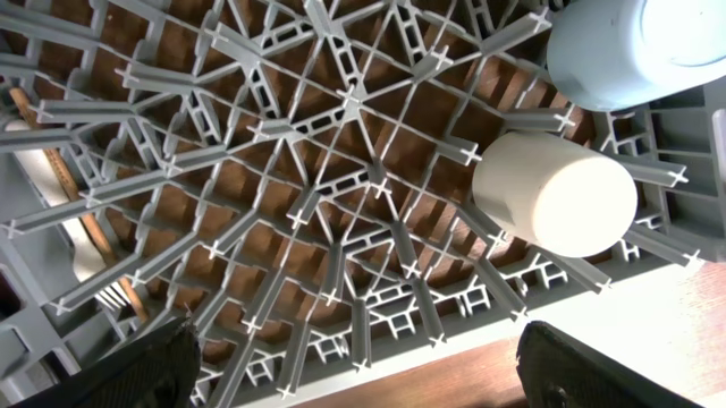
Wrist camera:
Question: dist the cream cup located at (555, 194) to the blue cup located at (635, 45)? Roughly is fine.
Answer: Measured in 3D, the distance from the cream cup located at (555, 194) to the blue cup located at (635, 45) is 7 centimetres.

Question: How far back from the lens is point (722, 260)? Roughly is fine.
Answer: The camera is separated from point (722, 260) by 26 centimetres.

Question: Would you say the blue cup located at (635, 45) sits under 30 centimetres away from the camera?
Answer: Yes.

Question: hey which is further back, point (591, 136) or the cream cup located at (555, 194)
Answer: Of point (591, 136) and the cream cup located at (555, 194), the one sitting further away is point (591, 136).

